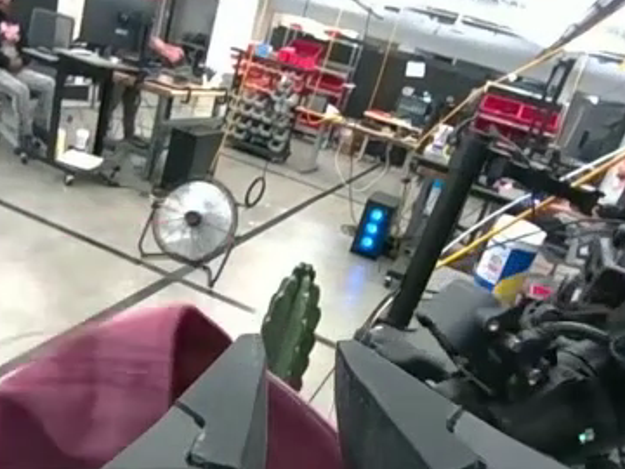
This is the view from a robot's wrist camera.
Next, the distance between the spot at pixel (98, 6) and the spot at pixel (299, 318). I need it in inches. 155 in.
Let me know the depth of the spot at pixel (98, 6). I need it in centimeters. 384 cm.
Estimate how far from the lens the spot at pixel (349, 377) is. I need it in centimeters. 9 cm.
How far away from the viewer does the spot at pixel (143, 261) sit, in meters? 3.25 m.
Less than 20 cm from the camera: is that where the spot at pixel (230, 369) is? Yes.
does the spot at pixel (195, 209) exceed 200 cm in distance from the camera Yes.
